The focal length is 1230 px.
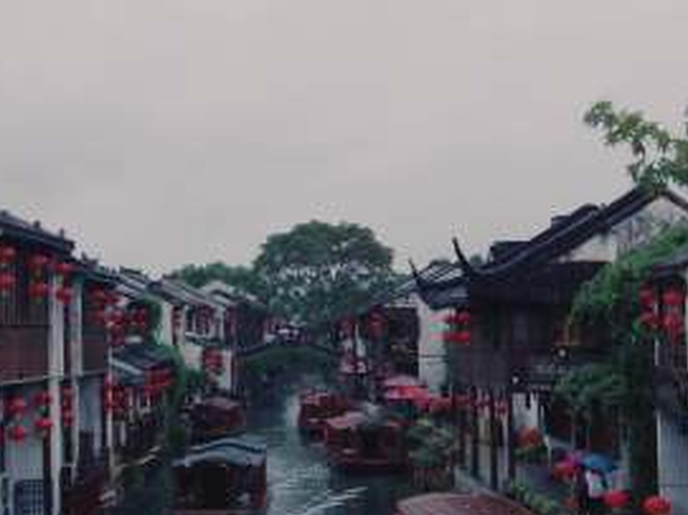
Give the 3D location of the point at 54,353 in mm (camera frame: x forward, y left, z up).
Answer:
(30226, 7210, -2404)

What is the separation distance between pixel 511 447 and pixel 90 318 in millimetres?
12598

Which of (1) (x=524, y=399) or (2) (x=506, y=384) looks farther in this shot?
(1) (x=524, y=399)

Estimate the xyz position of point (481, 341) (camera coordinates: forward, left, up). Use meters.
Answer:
(36.18, -4.00, -2.47)

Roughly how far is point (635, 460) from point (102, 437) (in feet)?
53.3

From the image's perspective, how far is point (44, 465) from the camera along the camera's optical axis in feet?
96.9

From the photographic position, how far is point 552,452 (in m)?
39.5

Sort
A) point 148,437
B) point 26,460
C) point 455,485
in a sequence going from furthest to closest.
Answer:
point 148,437 > point 455,485 > point 26,460

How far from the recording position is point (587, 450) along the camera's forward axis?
1403 inches

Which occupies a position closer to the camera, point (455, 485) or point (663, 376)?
point (663, 376)

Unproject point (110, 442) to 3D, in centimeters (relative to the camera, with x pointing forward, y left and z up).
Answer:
(4001, 771, -611)

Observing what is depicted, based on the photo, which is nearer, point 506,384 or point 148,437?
point 506,384

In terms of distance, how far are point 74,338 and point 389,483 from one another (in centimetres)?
1643

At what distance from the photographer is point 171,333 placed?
66.1m

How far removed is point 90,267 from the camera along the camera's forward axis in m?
34.3

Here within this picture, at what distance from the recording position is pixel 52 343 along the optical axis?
30032 millimetres

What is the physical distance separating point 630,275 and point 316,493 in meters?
18.1

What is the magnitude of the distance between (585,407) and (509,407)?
12.9ft

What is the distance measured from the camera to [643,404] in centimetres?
2901

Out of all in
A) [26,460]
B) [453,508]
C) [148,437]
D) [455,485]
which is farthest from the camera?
[148,437]

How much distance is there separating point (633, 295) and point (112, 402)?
16.8 m

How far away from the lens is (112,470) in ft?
133

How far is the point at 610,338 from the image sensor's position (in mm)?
29935
